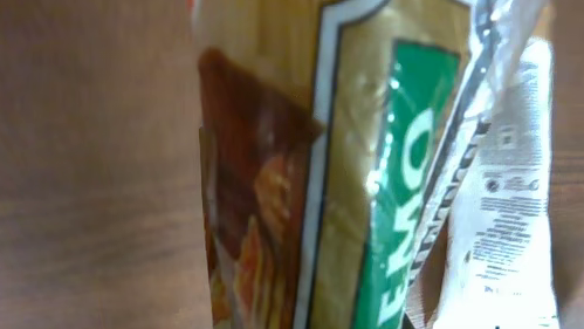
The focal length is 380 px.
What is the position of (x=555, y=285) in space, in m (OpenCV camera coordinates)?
(0.221, 0.101, 0.294)

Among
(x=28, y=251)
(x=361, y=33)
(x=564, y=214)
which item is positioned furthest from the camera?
(x=564, y=214)

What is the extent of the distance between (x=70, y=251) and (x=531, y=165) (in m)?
0.237

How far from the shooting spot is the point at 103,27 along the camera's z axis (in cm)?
18.0

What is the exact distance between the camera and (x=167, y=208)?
18.9cm

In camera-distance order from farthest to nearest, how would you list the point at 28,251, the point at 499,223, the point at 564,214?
the point at 564,214 → the point at 499,223 → the point at 28,251

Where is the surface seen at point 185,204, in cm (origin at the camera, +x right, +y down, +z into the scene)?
(-5.2, 2.0, 19.2)

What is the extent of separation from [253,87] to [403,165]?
24mm

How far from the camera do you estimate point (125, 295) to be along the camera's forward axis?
182mm

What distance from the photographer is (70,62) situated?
175 millimetres

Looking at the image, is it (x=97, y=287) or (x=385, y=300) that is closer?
(x=385, y=300)

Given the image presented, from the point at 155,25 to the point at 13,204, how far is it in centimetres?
9.9

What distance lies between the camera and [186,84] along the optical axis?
19.2 centimetres

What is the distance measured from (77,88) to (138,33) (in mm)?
37

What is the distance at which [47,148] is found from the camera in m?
0.172

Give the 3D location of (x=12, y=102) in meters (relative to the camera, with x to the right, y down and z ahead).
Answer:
(-0.115, -0.025, 0.168)

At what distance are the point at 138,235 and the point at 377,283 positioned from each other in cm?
15.6

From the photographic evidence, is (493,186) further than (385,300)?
Yes

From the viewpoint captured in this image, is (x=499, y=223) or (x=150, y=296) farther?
(x=499, y=223)

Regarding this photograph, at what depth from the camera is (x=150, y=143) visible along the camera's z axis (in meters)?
0.186

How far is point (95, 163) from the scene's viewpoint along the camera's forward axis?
178mm

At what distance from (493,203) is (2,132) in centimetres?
24.5

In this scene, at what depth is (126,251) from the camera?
0.182 meters
